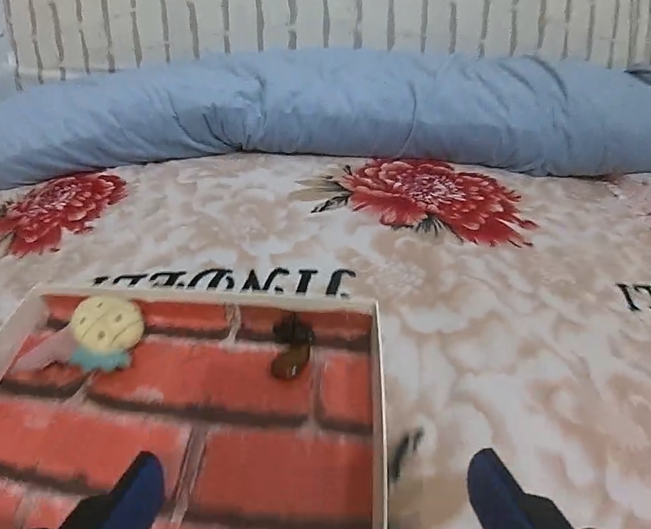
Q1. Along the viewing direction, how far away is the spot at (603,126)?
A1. 60.8 cm

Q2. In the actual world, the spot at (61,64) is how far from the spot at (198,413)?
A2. 115.9 cm

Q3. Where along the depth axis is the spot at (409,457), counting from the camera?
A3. 25.8 cm

